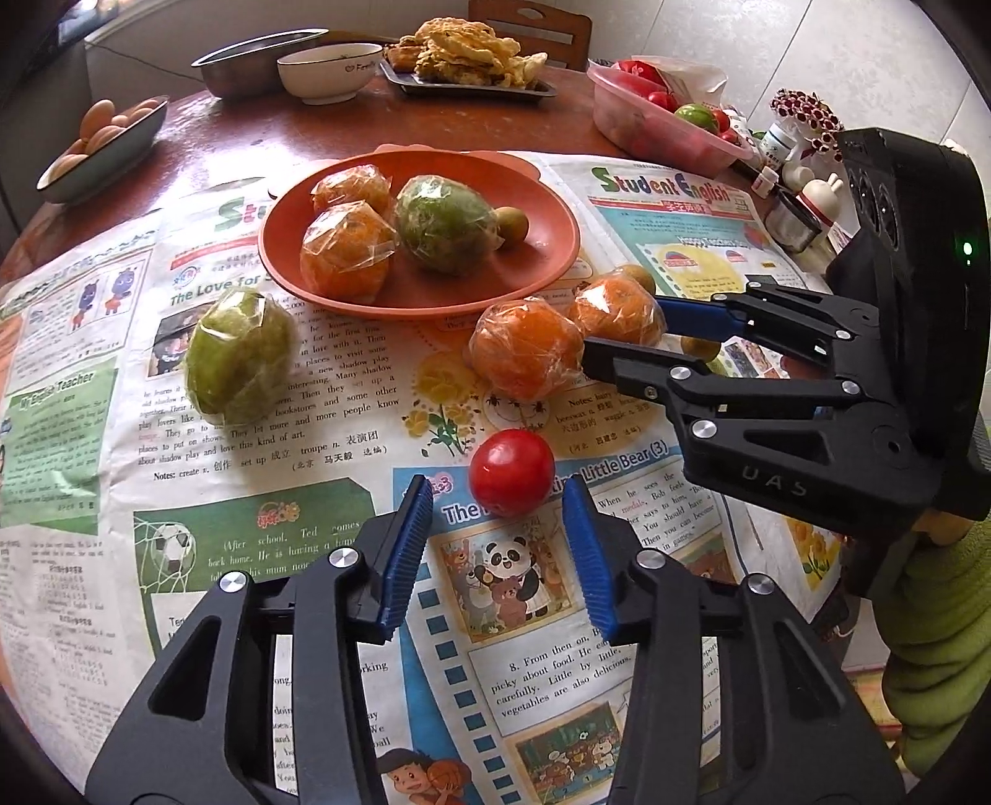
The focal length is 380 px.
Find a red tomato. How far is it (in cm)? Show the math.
Location: (511, 474)
Endpoints: (511, 429), (511, 516)
Size in pixels = 516 - 429 = 87 px
Physical size ≈ 2.9 cm
Distance = focal length · physical size / size in pixels = 380 · 2.9 / 87 = 12.7 cm
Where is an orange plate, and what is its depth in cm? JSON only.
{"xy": [514, 272], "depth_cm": 18.8}
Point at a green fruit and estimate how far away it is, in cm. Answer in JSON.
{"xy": [242, 347], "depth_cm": 10.3}
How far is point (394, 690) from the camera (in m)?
0.094
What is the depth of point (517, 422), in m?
0.152
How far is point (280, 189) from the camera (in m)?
0.157
